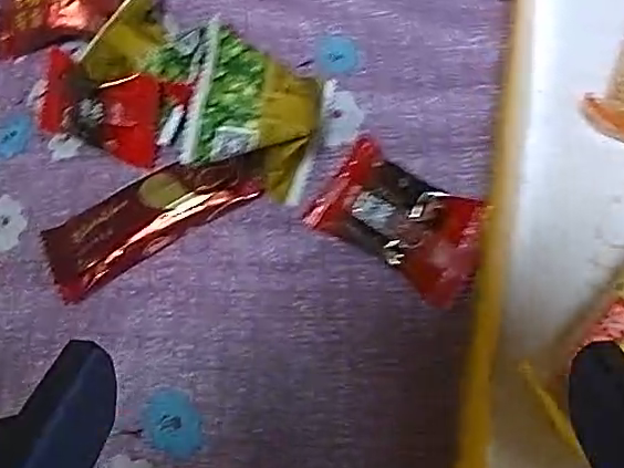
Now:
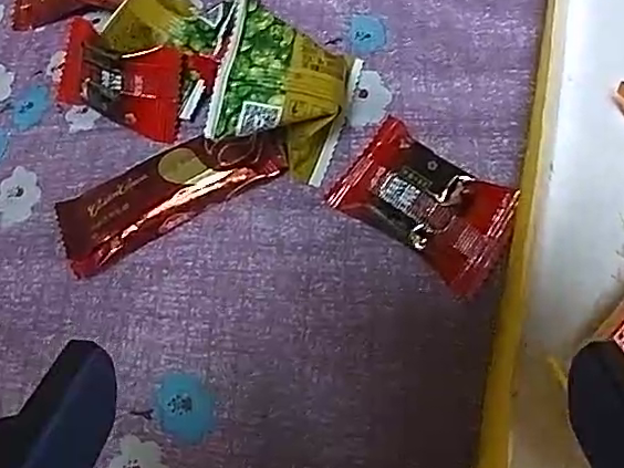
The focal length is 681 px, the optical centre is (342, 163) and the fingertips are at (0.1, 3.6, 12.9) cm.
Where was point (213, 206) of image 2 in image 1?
[195, 228]
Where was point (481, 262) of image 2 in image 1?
[456, 275]
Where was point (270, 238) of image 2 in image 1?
[251, 258]
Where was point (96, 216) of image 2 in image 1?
[81, 242]
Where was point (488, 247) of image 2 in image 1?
[462, 259]
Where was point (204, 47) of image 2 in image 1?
[179, 73]
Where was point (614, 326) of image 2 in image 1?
[586, 333]
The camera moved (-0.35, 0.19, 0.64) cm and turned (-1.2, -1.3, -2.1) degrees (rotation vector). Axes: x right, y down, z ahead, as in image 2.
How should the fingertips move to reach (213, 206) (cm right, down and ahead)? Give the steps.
Same point in image 1: (195, 228)
Lens distortion: small
Corrected for the turn = (195, 228) rotated by (1.2, 1.3, 2.1) degrees = (209, 208)
Shift in x = 209 - 213 = -4 px, too small to triangulate
Depth ≈ 24.2 cm
Right of the camera = (x - centre x) * depth / focal length = (213 - 342) * 24.2 / 681 = -4.6 cm
Down from the camera = (y - centre y) * depth / focal length = (206 - 163) * 24.2 / 681 = 1.5 cm
Offset = (right, down, depth) - fingertips = (-4.6, 1.5, 24.2) - (0.1, 3.6, 12.9) = (-4.7, -2.1, 11.3) cm
If I closed now, would that point be between the fingertips? no
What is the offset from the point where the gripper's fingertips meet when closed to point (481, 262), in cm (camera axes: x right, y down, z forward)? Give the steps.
Same point in image 1: (456, 275)
Lens distortion: too large to triangulate
Depth ≈ 20.8 cm
Right of the camera = (x - centre x) * depth / focal length = (481 - 342) * 20.8 / 681 = 4.2 cm
Down from the camera = (y - centre y) * depth / focal length = (262 - 163) * 20.8 / 681 = 3.0 cm
Offset = (right, down, depth) - fingertips = (4.2, 3.0, 20.8) - (0.1, 3.6, 12.9) = (4.1, -0.6, 7.9) cm
If I closed now, would that point be between the fingertips? no
